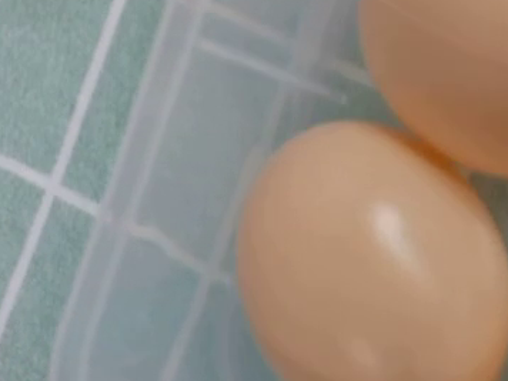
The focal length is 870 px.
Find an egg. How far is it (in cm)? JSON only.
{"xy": [376, 283], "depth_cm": 12.8}
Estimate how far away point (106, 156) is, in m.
0.19
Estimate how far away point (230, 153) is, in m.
0.17
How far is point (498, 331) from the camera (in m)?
0.13
